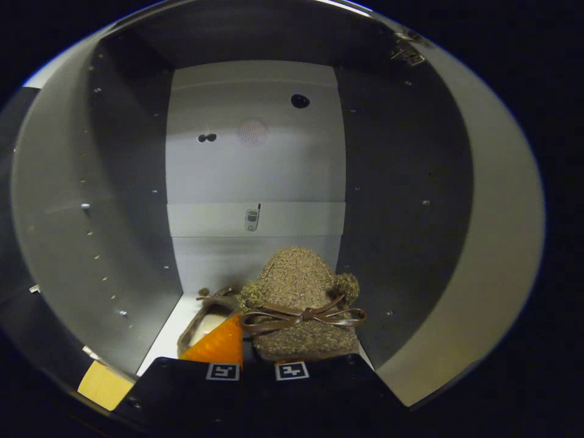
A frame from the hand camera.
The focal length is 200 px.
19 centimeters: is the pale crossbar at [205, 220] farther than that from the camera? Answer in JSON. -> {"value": true}
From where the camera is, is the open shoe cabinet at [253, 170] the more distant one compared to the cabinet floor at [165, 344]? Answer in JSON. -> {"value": true}
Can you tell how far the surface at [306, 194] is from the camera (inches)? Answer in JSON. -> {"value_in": 14.1}
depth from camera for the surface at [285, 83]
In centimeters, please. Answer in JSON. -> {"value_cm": 30.0}
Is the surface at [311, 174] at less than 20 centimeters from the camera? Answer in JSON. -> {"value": false}
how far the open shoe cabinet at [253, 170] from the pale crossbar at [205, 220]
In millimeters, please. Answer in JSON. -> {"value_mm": 137}
